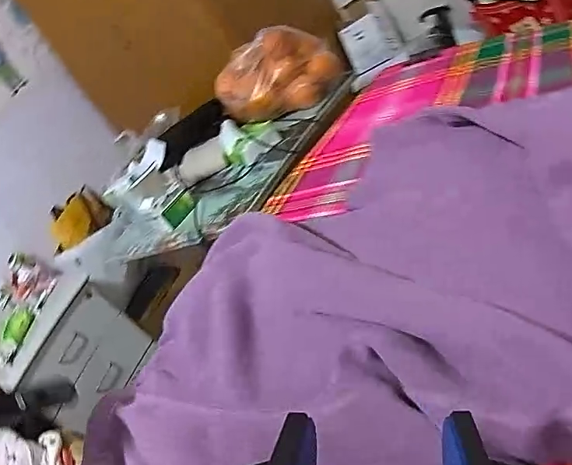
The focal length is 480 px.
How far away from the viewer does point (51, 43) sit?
5.472 ft

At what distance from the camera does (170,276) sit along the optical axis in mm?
1774

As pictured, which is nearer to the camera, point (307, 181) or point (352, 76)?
point (307, 181)

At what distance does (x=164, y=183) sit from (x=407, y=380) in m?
0.95

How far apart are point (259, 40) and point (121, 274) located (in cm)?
93.7

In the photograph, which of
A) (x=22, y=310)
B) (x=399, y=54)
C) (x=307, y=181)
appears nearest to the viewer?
(x=307, y=181)

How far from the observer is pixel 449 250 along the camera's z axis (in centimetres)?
25.5

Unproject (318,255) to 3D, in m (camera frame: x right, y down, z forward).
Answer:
(0.020, 0.014, 0.287)

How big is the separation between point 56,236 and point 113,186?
1.546 ft

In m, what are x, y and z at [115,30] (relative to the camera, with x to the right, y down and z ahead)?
(-0.606, -0.697, 1.467)

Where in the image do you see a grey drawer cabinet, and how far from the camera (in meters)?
(73, 330), 1.241 meters

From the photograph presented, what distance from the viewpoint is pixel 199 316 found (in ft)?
1.12

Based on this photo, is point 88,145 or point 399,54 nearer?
point 399,54

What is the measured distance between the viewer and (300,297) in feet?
0.93

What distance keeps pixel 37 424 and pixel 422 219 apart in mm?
1230

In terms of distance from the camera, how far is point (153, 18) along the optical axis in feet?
4.46

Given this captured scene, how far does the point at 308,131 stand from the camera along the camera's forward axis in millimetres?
998

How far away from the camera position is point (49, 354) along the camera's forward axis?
1176 millimetres
